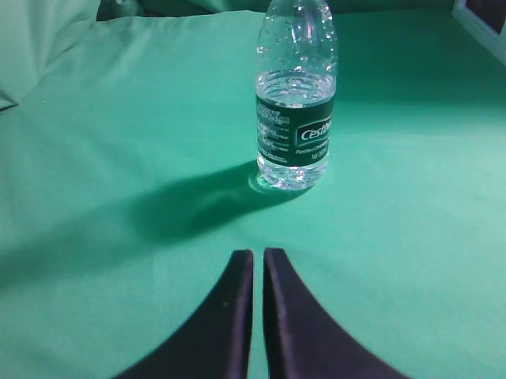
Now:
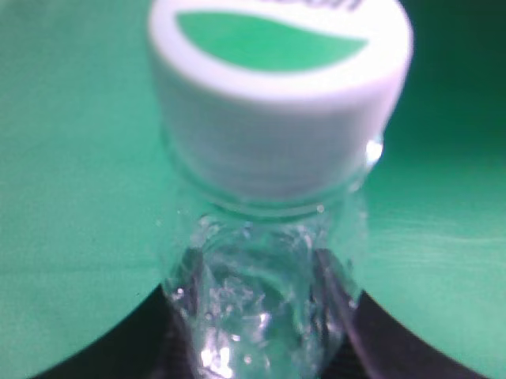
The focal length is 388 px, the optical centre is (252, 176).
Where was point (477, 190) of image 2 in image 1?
[444, 118]
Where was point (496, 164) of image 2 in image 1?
[459, 108]
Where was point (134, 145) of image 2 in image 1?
[234, 94]
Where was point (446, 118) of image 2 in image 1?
[430, 88]
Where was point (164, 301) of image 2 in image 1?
on the gripper
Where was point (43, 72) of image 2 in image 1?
[176, 61]
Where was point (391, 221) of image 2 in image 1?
[390, 128]
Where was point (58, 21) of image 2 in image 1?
[183, 39]
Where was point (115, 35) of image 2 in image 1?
[219, 47]
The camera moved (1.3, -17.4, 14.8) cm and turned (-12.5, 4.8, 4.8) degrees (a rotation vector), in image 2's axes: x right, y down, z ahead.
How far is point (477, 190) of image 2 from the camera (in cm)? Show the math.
In image 1: (444, 118)
Lens distortion: small
Corrected for the turn = (444, 118) rotated by (12.5, -4.8, -4.8) degrees = (406, 16)
Parallax in y = 16 - 190 = -174 px
Pixels from centre = 16 - 176 = -160 px
Depth = (focal length * move down - pixels from centre * move ahead) / parallax = (388 * (-17.4) - (-160) * 14.8) / (-174) = (-6751.2 - (-2368)) / (-174) = -4383.2 / (-174) = 25.2 cm
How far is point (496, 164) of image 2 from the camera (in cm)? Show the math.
In image 1: (459, 108)
Lens distortion: small
Corrected for the turn = (459, 108) rotated by (12.5, -4.8, -4.8) degrees = (421, 4)
Parallax in y = 4 - 164 = -160 px
Pixels from centre = 4 - 176 = -172 px
Depth = (focal length * move down - pixels from centre * move ahead) / parallax = (388 * (-17.4) - (-172) * 14.8) / (-160) = (-6751.2 - (-2545.6)) / (-160) = -4205.6 / (-160) = 26.3 cm
